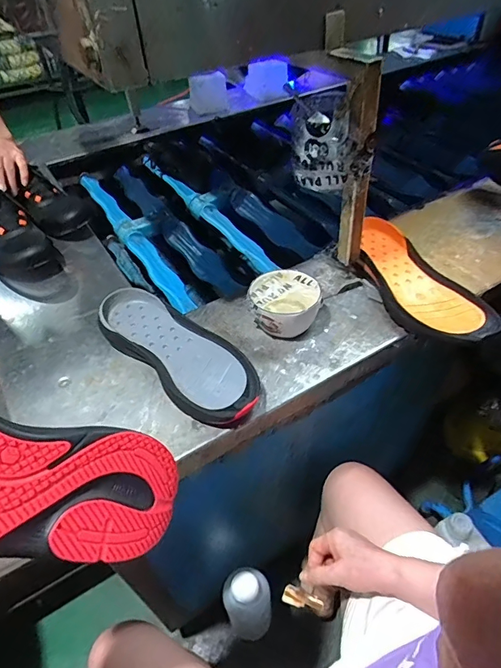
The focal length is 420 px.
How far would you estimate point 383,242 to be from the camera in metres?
0.752

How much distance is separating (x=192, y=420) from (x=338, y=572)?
0.251 meters

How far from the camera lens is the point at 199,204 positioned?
105.8 cm

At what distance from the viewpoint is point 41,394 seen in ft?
1.926

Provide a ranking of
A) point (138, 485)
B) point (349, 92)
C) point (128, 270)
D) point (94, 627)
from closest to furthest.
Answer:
point (138, 485) < point (349, 92) < point (94, 627) < point (128, 270)

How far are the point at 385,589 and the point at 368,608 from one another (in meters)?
0.050

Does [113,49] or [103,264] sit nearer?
[113,49]

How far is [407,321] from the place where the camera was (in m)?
0.640

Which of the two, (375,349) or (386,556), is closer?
(386,556)

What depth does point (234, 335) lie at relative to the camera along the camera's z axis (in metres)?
0.657

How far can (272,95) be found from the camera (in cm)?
155.7

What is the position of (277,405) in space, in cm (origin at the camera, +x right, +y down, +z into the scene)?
(3.5, 9.3, 55.6)

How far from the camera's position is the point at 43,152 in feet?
4.252

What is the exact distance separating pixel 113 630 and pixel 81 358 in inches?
14.71

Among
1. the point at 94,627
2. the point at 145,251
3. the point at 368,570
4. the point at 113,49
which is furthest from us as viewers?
the point at 94,627

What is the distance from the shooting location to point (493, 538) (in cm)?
92.2

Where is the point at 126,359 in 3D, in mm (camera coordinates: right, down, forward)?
(-184, 37, 631)

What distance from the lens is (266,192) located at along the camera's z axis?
1.129 m

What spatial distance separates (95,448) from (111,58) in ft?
1.201

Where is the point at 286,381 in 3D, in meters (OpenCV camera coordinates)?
(0.049, 0.066, 0.583)

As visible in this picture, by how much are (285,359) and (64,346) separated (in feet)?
1.114

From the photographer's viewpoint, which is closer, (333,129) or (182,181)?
(333,129)

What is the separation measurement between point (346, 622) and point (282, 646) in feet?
1.902
